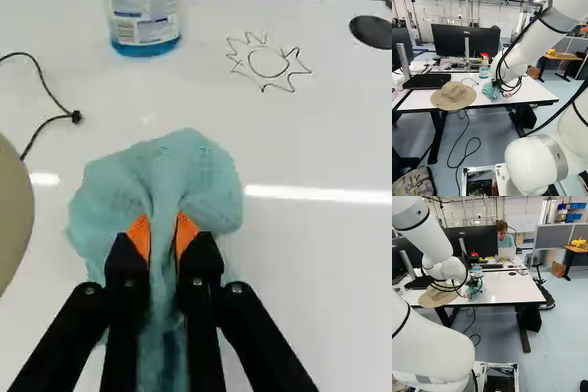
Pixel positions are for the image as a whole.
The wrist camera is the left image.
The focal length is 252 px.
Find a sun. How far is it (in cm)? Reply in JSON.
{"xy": [267, 63], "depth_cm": 39.1}
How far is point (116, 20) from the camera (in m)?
0.346
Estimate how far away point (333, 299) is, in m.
0.245
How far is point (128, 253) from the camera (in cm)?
13.1
